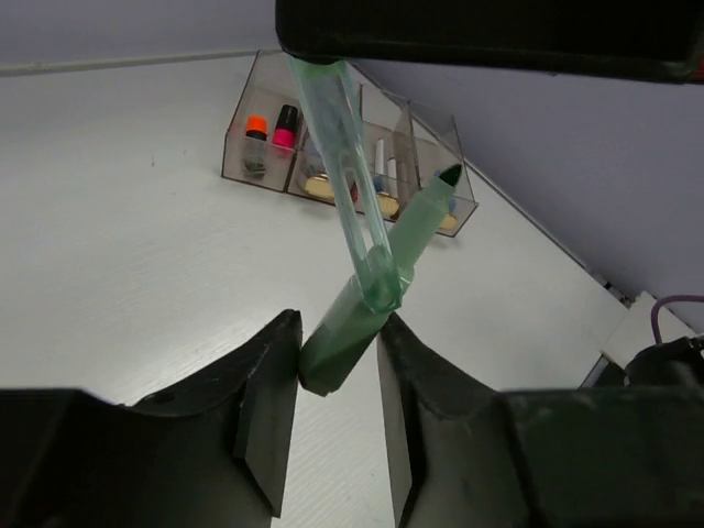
distance from camera to point (68, 384) (cm)?
Answer:
around 32.8 cm
distance from camera to point (45, 341) (cm)?
Answer:
around 34.1 cm
distance from camera to point (184, 471) (cm)?
Answer:
around 5.6 cm
distance from camera to point (684, 150) (cm)?
Answer:
around 55.9 cm
distance from camera to point (66, 365) (cm)?
Answer:
around 33.5 cm
distance from camera to point (479, 502) (cm)?
Answer:
around 4.1 cm
Point (579, 211) — depth (cm)?
Answer:
around 68.1 cm
